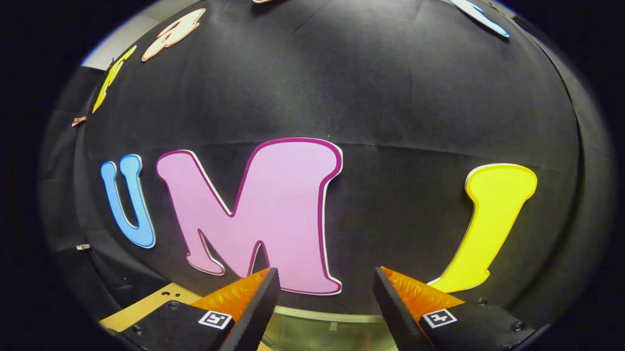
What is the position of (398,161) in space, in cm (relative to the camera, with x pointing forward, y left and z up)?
(21.5, -10.2, 2.1)

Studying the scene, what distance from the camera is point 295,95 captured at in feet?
0.743

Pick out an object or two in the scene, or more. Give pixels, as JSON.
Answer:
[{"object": "raised lid", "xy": [328, 331]}]

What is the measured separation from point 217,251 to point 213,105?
0.292 meters

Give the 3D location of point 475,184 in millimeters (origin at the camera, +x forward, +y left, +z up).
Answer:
(188, -211, -8)

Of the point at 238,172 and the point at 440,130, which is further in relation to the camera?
the point at 238,172

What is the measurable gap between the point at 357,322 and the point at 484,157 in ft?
1.396

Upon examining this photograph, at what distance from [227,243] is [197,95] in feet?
0.956

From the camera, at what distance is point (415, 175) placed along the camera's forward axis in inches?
8.39

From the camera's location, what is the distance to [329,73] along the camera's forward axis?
0.693 ft

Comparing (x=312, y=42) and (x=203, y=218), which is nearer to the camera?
(x=312, y=42)

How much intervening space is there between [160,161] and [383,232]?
1.367 ft

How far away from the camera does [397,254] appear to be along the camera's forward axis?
0.242 m

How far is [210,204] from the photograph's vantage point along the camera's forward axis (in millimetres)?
287

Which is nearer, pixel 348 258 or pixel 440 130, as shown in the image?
pixel 440 130

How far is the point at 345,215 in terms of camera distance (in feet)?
0.803

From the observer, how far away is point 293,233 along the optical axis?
0.266 meters

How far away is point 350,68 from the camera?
204 mm
